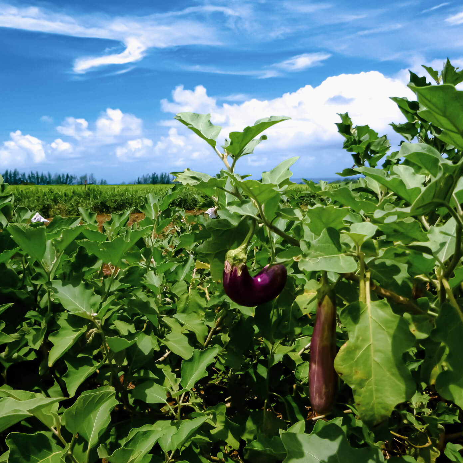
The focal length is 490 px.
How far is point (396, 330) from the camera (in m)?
0.68
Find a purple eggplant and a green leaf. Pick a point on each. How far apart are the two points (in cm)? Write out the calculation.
Purple eggplant: pixel (323, 353), depth ≈ 72.6 cm
Green leaf: pixel (374, 358), depth ≈ 67.1 cm
Offset in the image plane ≈ 5.4 cm
Depth offset = 72.6 - 67.1 = 5.5 cm
Distance = √(offset in the image plane² + depth offset²) = √(5.4² + 5.5²) = 7.7 cm
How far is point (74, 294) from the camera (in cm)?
94.1
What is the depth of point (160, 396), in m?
0.92
